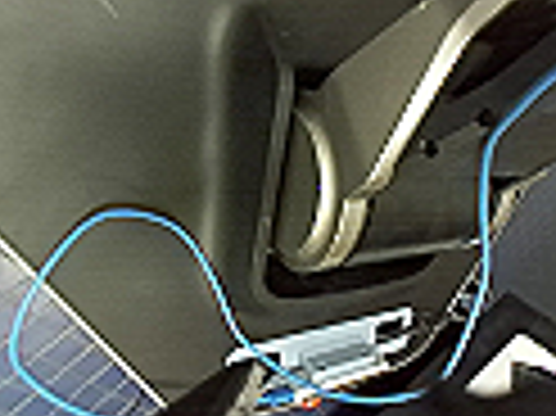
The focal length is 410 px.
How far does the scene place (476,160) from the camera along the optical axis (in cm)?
21.9

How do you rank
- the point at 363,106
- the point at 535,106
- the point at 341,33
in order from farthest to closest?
the point at 341,33, the point at 363,106, the point at 535,106

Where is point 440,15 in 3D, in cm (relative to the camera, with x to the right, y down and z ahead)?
(7.6, -9.0, 18.6)

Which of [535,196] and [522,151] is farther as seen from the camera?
[535,196]

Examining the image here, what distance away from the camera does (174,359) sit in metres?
0.32

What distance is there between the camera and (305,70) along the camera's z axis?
1.102 ft

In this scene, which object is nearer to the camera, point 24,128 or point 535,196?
point 24,128

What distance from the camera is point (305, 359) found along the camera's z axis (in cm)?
38.4

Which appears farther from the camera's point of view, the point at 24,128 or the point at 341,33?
the point at 341,33

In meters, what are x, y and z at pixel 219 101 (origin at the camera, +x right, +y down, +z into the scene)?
(-0.039, -0.072, 0.279)

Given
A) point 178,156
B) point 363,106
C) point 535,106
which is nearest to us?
point 535,106

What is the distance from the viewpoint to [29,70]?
23.0 centimetres

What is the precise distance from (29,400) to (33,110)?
612mm

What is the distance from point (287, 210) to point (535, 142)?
0.509 ft

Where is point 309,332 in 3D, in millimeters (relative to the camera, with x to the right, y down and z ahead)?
(31, 119, 382)

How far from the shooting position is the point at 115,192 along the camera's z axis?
0.879 ft

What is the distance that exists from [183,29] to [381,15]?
0.19m

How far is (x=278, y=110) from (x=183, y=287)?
149 mm

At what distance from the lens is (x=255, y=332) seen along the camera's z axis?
1.147 feet

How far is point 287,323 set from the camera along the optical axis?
365 millimetres

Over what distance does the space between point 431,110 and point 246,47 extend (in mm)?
129

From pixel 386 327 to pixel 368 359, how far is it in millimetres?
57

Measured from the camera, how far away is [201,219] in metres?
0.30
